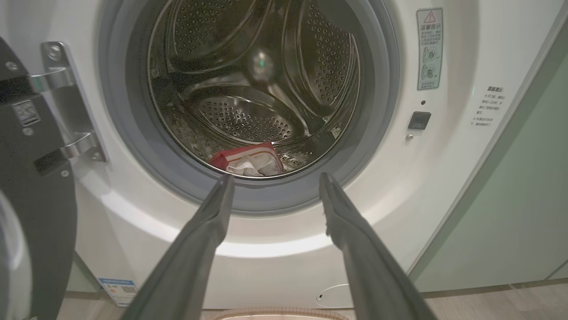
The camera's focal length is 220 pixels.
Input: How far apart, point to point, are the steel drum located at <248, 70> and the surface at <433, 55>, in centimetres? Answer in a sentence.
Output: The distance of the steel drum located at <248, 70> from the surface at <433, 55> is about 43.1 cm.
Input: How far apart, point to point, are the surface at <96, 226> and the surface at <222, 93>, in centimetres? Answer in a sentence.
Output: The distance of the surface at <96, 226> from the surface at <222, 93> is about 40.4 cm.
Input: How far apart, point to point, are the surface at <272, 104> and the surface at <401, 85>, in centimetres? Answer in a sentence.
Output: The distance of the surface at <272, 104> from the surface at <401, 85> is about 41.0 cm.
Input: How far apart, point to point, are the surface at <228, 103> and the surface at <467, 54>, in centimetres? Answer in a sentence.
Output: The distance of the surface at <228, 103> from the surface at <467, 54> is about 52.3 cm.
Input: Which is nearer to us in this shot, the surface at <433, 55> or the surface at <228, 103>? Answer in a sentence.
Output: Between the surface at <433, 55> and the surface at <228, 103>, the one closer to the camera is the surface at <433, 55>.
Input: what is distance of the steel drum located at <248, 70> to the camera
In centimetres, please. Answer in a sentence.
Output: Looking through the camera, the steel drum located at <248, 70> is about 56.1 cm away.
